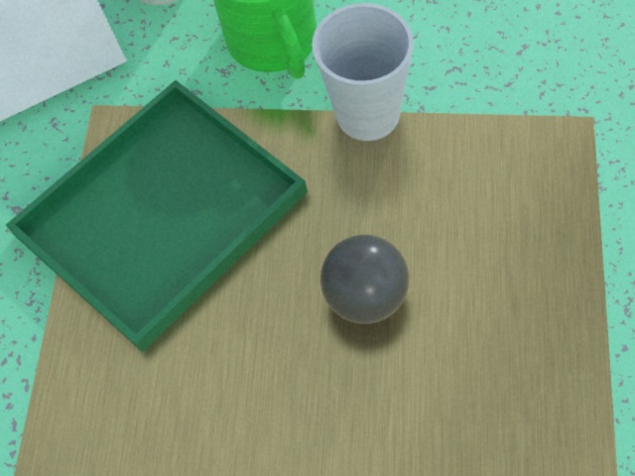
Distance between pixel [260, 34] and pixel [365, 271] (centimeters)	21
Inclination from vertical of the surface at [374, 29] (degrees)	7
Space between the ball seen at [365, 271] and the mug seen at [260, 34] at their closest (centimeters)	14
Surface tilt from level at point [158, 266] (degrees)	0
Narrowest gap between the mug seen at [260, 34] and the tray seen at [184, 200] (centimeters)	5
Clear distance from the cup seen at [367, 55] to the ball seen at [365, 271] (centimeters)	9
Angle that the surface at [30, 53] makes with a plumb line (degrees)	19
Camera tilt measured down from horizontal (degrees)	63
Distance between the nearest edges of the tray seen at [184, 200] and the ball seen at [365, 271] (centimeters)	6
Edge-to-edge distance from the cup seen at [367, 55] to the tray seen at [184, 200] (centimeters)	5
